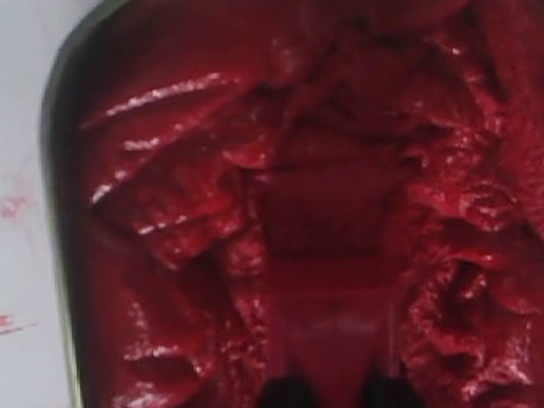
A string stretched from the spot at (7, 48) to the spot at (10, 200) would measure 28 mm.
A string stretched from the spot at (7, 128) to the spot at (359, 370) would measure 83 mm.
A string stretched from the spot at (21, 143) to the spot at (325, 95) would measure 62 mm.
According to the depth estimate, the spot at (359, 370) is 105 mm from the camera.
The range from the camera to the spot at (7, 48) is 145 mm.
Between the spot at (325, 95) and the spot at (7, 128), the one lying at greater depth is the spot at (7, 128).
